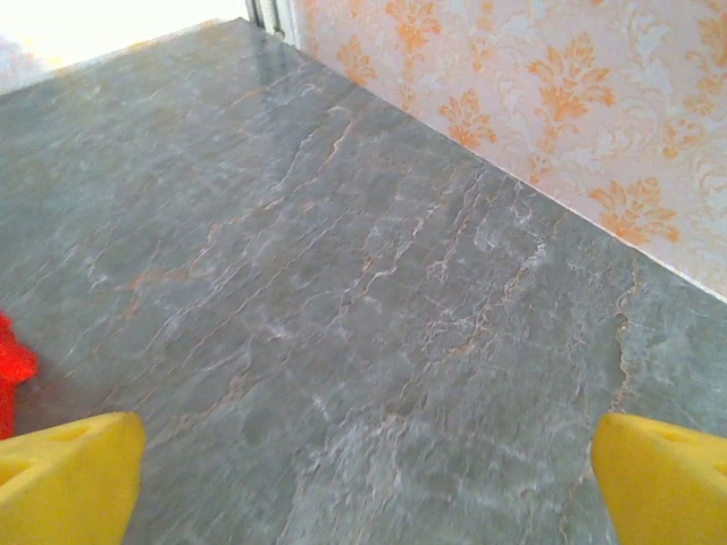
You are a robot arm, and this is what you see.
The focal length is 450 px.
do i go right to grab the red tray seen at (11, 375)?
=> No.
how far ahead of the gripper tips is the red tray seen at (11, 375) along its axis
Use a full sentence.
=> The forward distance from the fingertips along the gripper's pointing direction to the red tray seen at (11, 375) is 7.6 cm.
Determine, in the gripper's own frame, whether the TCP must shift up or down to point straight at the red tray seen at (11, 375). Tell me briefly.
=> Shift down.
